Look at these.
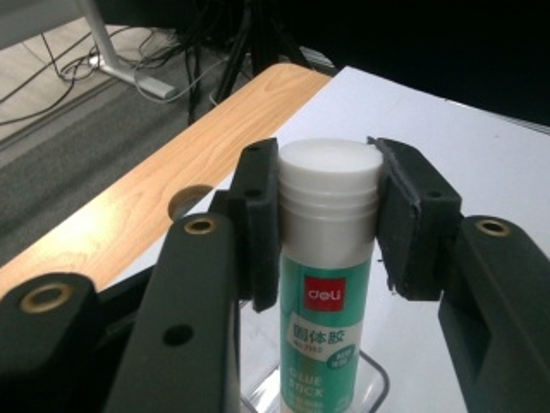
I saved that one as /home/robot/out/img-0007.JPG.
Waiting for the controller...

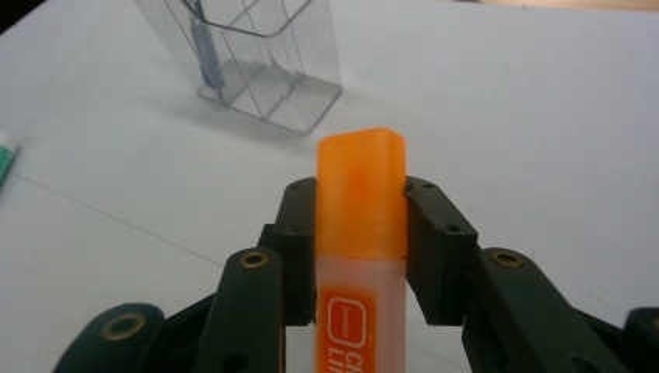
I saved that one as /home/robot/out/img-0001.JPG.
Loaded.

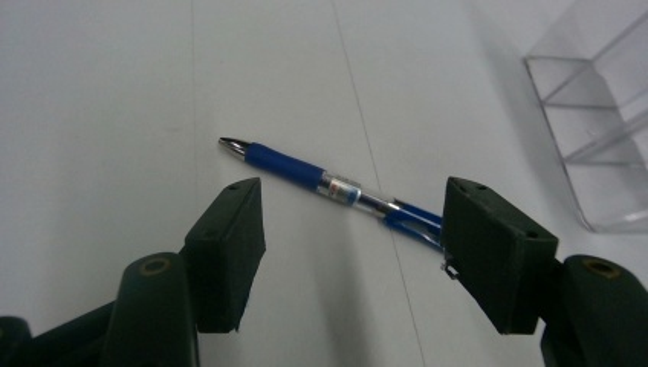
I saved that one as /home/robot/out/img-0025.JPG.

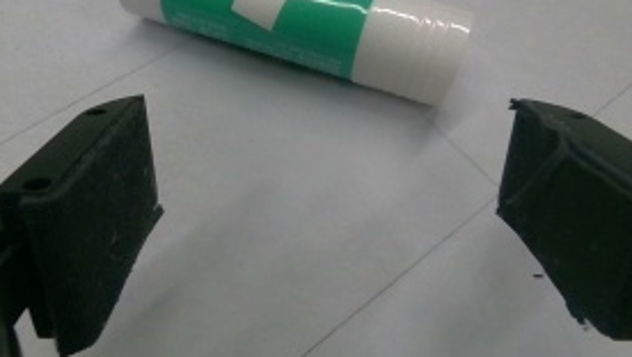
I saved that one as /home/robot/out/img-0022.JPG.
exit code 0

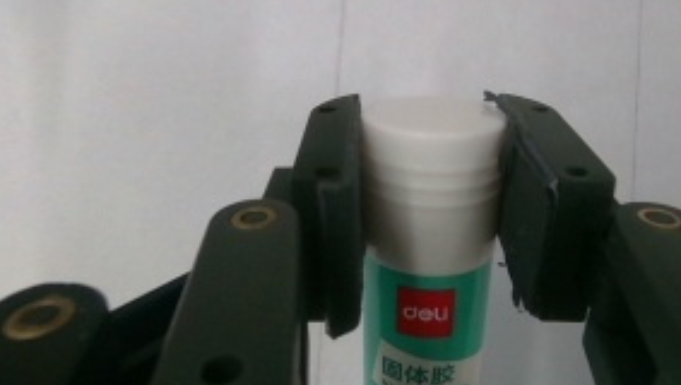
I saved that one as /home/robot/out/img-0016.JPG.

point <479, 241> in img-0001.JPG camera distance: 19.2 cm
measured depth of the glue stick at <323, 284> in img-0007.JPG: 9.9 cm
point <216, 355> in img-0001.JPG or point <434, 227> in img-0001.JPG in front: point <216, 355> in img-0001.JPG
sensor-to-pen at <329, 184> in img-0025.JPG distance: 16.2 cm
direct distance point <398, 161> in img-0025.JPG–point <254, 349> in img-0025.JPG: 11.6 cm
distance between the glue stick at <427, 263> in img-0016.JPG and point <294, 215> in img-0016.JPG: 3.1 cm
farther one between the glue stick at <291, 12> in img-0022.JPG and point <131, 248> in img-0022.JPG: the glue stick at <291, 12> in img-0022.JPG
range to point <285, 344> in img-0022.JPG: 11.2 cm
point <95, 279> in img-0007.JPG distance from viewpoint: 29.1 cm
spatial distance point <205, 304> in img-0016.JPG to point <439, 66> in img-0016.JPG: 12.0 cm
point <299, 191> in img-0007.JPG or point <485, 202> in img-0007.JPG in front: point <299, 191> in img-0007.JPG
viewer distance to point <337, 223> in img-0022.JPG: 12.6 cm
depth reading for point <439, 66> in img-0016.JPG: 16.0 cm
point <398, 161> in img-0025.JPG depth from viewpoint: 18.3 cm
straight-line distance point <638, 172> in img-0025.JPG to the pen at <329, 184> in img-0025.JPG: 15.0 cm
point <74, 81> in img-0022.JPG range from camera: 14.1 cm
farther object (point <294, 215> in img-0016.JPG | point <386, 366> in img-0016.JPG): point <386, 366> in img-0016.JPG
